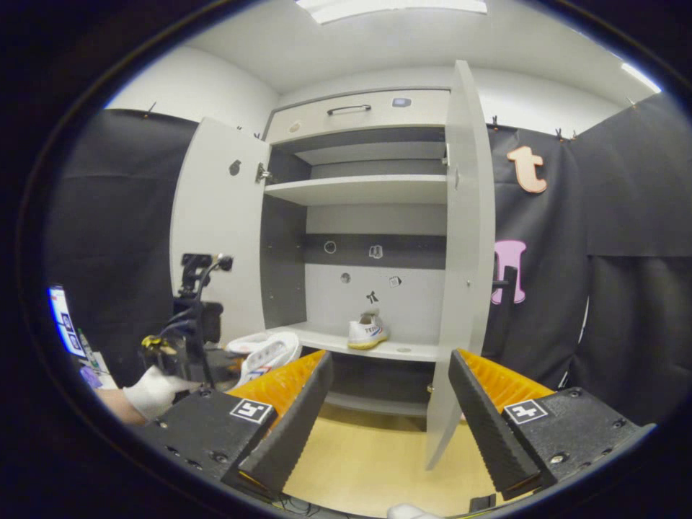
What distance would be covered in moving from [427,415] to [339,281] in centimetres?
56.9

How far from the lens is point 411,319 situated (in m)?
0.732

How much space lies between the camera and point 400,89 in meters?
0.449

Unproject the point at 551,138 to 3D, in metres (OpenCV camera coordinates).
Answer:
(1.027, -0.763, 0.680)

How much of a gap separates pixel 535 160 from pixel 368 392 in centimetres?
132.2

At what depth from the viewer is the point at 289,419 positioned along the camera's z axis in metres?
0.072

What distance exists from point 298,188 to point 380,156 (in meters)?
0.320

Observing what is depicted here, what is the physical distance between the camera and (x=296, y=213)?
2.550 feet

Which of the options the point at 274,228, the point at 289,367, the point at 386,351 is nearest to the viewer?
the point at 289,367

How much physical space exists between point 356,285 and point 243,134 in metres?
0.643

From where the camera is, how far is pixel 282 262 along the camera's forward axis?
72.0 centimetres

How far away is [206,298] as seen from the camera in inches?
16.91

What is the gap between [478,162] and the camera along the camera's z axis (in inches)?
7.29

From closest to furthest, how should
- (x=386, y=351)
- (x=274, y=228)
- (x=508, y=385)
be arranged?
(x=508, y=385) → (x=386, y=351) → (x=274, y=228)

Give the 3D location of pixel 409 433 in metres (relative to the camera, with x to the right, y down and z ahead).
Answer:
(0.151, 0.577, 0.474)

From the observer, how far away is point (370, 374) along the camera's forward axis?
0.681 meters

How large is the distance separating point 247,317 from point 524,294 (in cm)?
108.1

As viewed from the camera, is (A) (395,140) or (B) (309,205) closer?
(A) (395,140)

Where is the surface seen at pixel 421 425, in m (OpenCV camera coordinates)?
(0.197, 0.575, 0.503)

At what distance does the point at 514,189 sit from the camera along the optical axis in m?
0.804

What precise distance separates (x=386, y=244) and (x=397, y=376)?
0.506m

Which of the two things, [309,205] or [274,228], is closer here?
[274,228]

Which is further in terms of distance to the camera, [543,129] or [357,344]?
[543,129]
